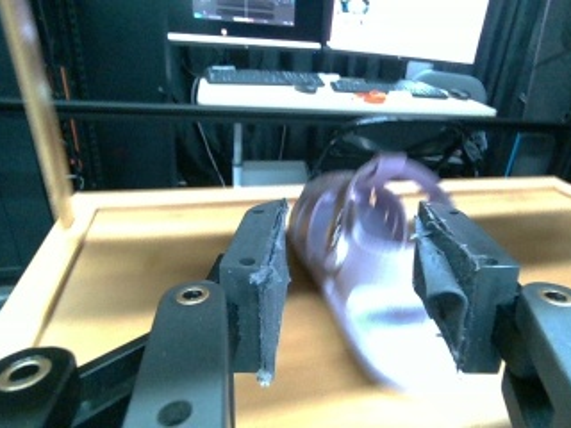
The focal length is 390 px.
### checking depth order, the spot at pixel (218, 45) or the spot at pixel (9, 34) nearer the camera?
spot at pixel (9, 34)

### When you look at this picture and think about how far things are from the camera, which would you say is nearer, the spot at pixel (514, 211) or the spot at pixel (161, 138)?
spot at pixel (514, 211)

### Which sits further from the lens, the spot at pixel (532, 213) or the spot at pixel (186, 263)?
spot at pixel (532, 213)

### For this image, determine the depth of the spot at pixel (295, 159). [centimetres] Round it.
183

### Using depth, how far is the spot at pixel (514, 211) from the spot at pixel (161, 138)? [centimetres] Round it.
144

